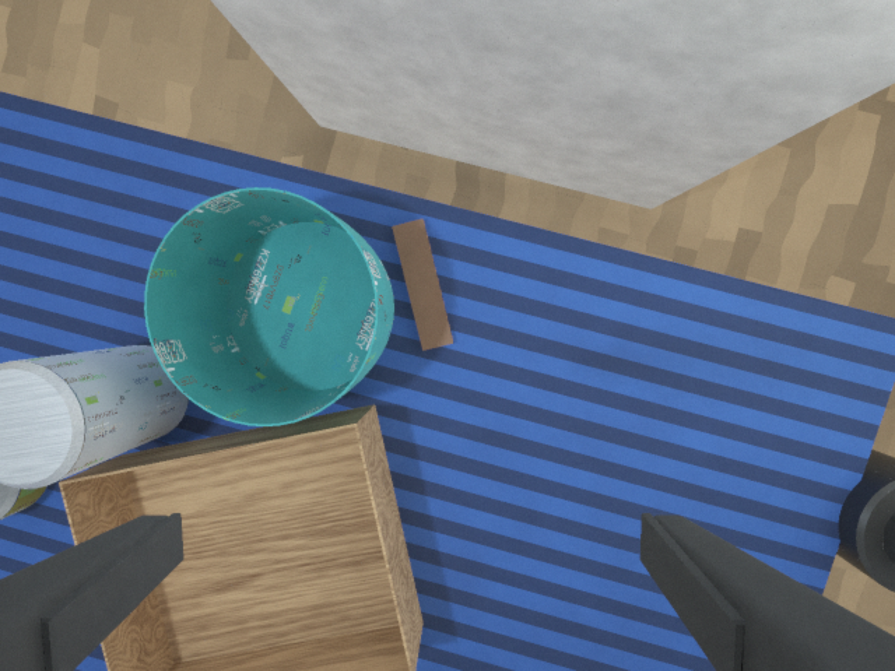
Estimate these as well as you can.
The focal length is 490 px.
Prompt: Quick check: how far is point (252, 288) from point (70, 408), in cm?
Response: about 14 cm

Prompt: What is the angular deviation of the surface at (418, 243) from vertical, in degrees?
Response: about 90°

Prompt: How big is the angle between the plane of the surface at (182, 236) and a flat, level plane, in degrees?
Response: about 90°

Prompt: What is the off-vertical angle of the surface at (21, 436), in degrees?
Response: about 90°

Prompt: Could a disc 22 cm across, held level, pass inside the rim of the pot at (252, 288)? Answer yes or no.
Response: no

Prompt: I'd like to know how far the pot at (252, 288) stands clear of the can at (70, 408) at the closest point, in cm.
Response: about 4 cm

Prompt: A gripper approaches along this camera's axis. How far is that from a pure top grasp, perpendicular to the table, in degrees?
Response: about 5°

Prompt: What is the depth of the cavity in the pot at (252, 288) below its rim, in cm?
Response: about 9 cm

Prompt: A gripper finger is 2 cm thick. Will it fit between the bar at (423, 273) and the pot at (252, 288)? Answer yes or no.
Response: no

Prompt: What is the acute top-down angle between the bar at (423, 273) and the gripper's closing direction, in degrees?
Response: about 77°

